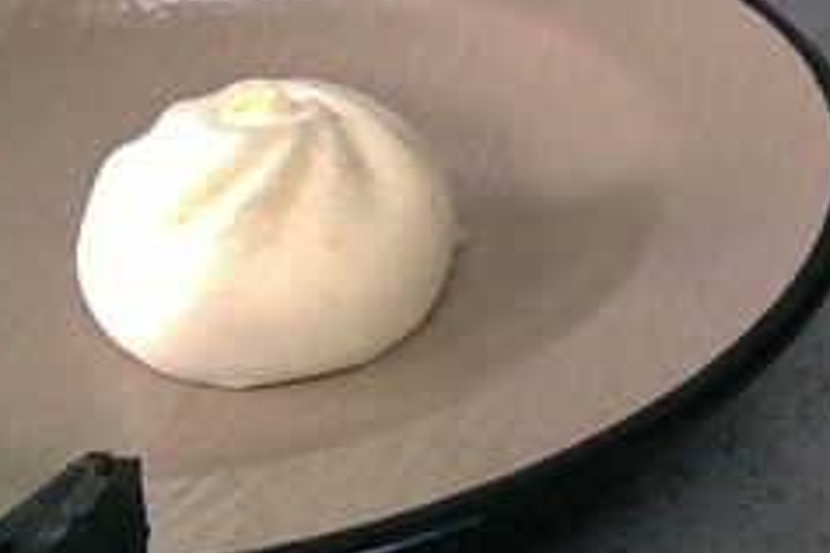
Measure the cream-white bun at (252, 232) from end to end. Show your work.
Actual span ≈ 5.8 cm
Endpoints: (82, 232), (453, 232)
Span in pixels = 453 − 82 = 371 px
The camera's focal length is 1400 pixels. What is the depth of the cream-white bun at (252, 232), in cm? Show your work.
Depth = focal length × actual span / span in pixels = 1400 × 5.8 / 371 = 21.9 cm
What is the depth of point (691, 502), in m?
0.225
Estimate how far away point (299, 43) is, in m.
0.309
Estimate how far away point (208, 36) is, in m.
0.309
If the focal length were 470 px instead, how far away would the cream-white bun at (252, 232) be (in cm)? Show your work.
Depth = focal length × actual span / span in pixels = 470 × 5.8 / 371 = 7.3 cm
